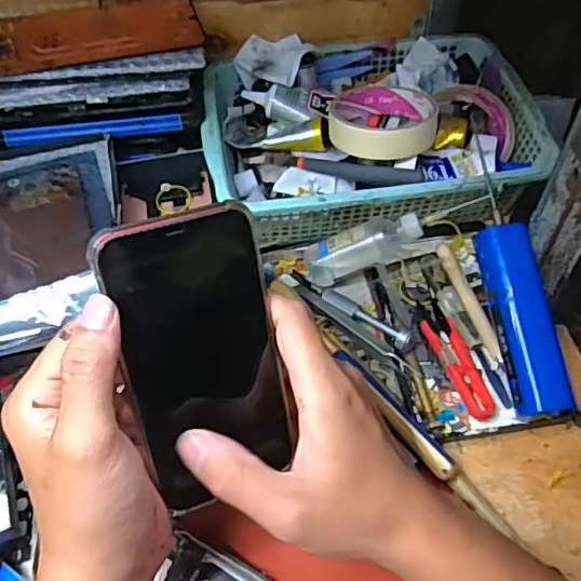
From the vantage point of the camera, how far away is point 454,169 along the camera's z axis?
0.487 m

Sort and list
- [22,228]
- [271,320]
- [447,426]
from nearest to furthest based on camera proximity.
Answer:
[271,320]
[447,426]
[22,228]

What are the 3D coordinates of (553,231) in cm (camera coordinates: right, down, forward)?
(17.3, -3.9, 39.8)

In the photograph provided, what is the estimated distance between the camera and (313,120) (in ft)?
1.655

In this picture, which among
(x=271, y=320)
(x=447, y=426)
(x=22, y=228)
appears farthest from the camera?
(x=22, y=228)

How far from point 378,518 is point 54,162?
0.353 meters

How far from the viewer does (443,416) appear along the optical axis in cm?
42.0

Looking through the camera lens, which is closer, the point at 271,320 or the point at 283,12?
the point at 271,320

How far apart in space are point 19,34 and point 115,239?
0.916 feet

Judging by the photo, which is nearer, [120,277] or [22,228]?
[120,277]

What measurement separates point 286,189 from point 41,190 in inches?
7.51

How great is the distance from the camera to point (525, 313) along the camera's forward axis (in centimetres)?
40.7

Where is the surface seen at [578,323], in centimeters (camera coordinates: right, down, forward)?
(31.5, 3.6, 66.1)

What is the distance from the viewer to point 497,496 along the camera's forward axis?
388 mm

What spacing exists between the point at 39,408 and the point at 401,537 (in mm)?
179

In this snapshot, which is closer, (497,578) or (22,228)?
(497,578)

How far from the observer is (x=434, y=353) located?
0.438 meters

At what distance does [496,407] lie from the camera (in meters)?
0.417

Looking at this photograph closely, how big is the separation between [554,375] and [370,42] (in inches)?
13.25

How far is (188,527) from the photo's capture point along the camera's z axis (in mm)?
383

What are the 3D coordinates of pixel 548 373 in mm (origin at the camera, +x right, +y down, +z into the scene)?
(169, 54, 396)

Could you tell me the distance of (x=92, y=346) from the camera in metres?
0.255

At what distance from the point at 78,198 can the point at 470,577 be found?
348 mm
